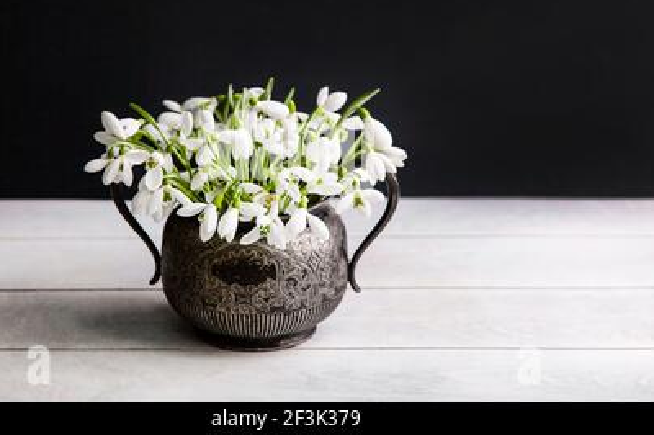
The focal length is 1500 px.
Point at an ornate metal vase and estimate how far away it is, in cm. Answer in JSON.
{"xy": [255, 280], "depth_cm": 86.4}
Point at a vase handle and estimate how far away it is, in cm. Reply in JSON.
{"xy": [376, 228], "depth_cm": 89.6}
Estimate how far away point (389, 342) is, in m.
0.918
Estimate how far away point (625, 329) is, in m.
0.939
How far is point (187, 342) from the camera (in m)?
0.911
